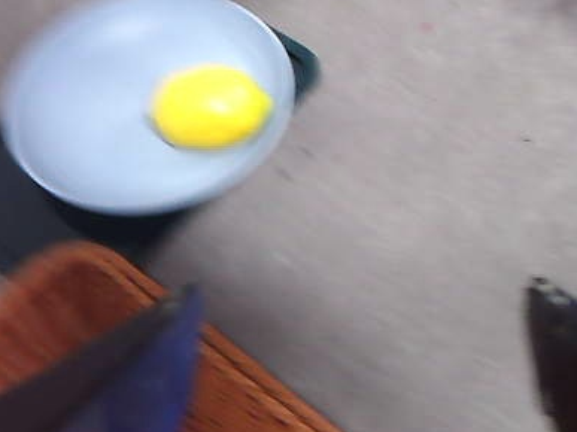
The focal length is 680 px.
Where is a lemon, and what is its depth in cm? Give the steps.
Location: (212, 106)
Edges: (151, 107), (272, 107)
Apparent span = 272 - 151 = 121 px
Actual span ~ 8.2 cm
Distance from the camera = focal length * actual span / apparent span = 680 * 8.2 / 121 = 46.1 cm
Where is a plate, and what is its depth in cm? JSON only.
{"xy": [78, 137], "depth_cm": 49.9}
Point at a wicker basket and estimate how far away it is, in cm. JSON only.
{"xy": [42, 352], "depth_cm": 39.4}
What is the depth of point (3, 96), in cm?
53.4
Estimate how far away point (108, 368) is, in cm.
9.5
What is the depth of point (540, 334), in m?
0.122
